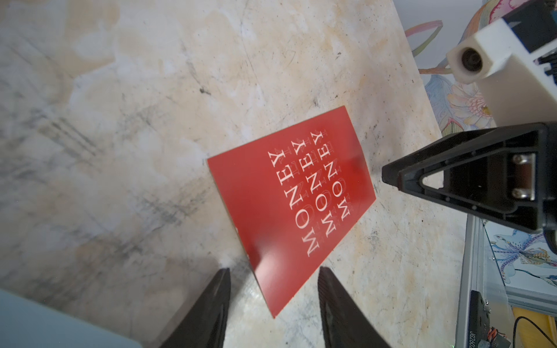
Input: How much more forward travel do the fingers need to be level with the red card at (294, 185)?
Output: about 2.1 in
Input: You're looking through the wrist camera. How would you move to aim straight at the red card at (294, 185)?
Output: right by 0.5 in, then up by 0.7 in
